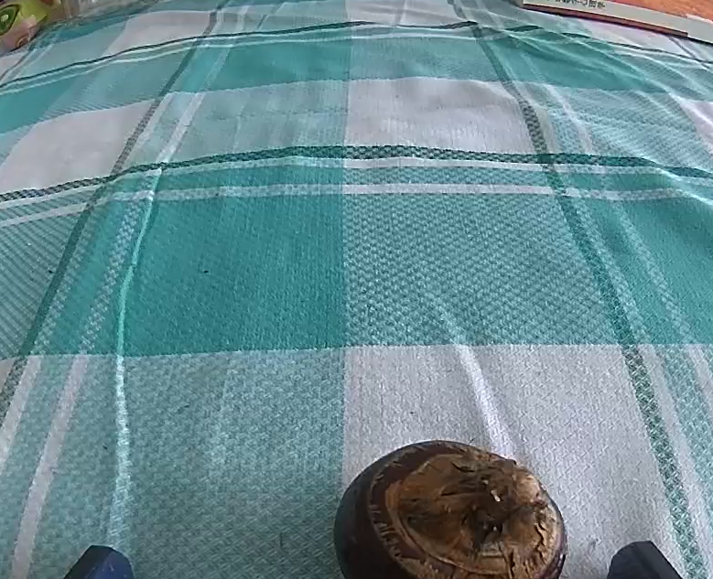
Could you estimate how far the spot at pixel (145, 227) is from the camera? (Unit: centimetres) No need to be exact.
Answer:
19
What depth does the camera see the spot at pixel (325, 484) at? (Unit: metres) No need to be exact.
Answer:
0.12
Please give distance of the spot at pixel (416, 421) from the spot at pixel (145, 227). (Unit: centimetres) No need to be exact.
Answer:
12
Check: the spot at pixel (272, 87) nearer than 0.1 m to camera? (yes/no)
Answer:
no
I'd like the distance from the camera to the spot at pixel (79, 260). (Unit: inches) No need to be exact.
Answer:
7
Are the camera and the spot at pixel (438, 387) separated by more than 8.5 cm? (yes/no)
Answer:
yes
